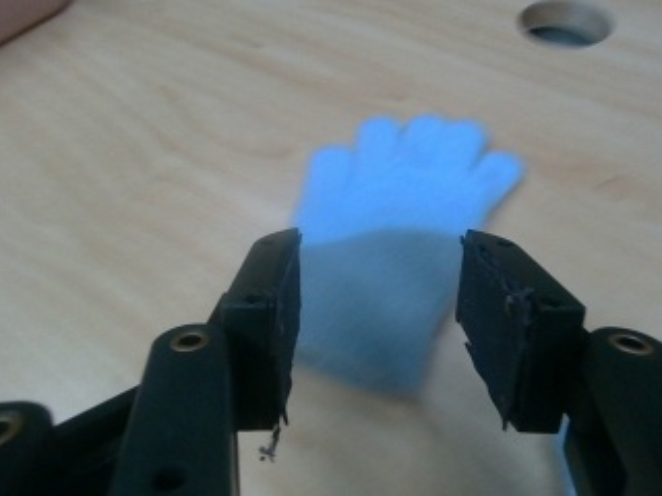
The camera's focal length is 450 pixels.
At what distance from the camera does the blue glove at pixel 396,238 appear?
166 mm.

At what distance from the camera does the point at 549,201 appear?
184 mm.

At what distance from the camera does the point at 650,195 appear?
180 mm.

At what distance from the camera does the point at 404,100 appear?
228 mm.

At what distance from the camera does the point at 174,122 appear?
237 mm.

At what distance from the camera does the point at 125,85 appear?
260 mm.

